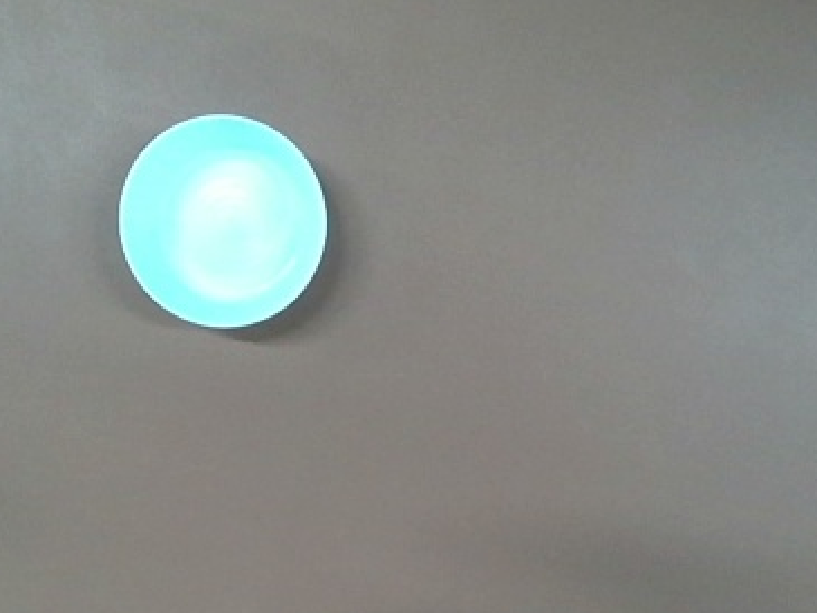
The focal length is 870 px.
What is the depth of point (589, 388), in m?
0.55
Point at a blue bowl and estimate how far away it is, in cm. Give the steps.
Location: (222, 220)
Edges: (222, 115), (222, 327)
Apparent size = 327 - 115 = 212 px
True size: about 12.3 cm
Depth = focal length * true size / apparent size = 870 * 12.3 / 212 = 50.5 cm
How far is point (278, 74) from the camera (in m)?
0.53
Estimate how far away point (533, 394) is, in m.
0.55
